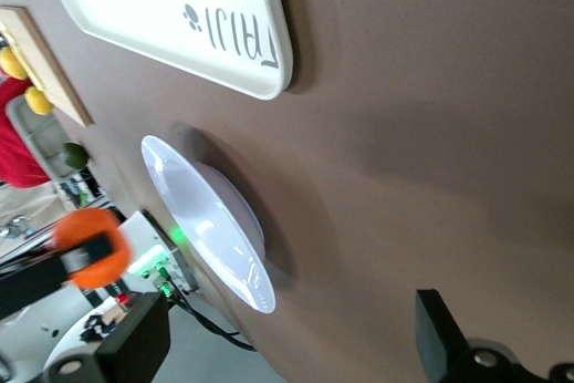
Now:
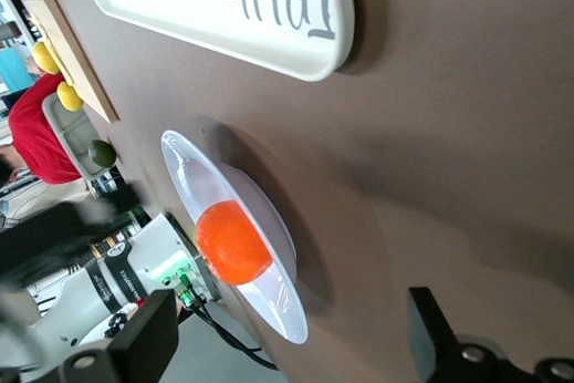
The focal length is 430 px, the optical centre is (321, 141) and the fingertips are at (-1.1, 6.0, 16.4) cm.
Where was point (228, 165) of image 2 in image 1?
[202, 164]
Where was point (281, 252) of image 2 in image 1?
[251, 236]
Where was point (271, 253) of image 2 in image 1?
[242, 237]
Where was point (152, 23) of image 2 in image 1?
[129, 44]
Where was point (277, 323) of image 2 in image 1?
[247, 297]
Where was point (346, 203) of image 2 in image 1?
[300, 192]
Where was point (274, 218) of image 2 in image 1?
[244, 208]
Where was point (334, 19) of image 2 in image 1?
[278, 54]
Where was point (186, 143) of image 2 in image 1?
[165, 146]
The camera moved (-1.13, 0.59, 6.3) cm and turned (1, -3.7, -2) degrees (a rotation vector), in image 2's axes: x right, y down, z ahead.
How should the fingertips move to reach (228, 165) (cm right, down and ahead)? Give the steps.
Same point in image 1: (202, 164)
Lens distortion: small
With the camera's turn undone = (202, 164) rotated by (-1, 3.7, 2) degrees = (230, 167)
Shift in x = 230 − 228 = 2 px, too small to triangulate
Estimated depth ≈ 36.8 cm
Right of the camera = (x − centre x) × depth / focal length = (228 − 321) × 36.8 / 430 = -8.0 cm
Down from the camera = (y − centre y) × depth / focal length = (165 − 141) × 36.8 / 430 = 2.1 cm
Offset = (right, down, depth) − fingertips = (-8.0, 2.1, 36.8) − (-1.1, 6.0, 16.4) = (-6.9, -3.9, 20.4) cm
Between the fingers? no
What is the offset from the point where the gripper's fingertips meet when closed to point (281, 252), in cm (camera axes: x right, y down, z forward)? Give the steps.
Same point in image 1: (251, 236)
Lens distortion: small, but the parallax is too slight for a reliable depth
Estimated depth ≈ 31.2 cm
Right of the camera = (x − centre x) × depth / focal length = (281 − 321) × 31.2 / 430 = -2.9 cm
Down from the camera = (y − centre y) × depth / focal length = (252 − 141) × 31.2 / 430 = 8.1 cm
Offset = (right, down, depth) − fingertips = (-2.9, 8.1, 31.2) − (-1.1, 6.0, 16.4) = (-1.8, 2.1, 14.8) cm
Between the fingers? no
